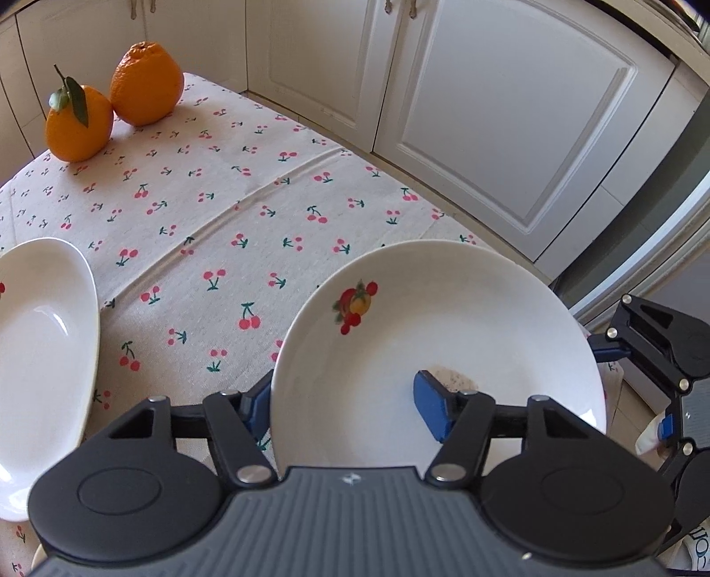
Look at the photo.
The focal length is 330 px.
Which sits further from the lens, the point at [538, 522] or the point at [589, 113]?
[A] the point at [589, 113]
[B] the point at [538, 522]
[A]
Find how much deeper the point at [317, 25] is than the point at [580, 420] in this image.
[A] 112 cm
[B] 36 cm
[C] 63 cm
[C]
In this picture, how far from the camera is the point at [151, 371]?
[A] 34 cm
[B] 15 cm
[B]
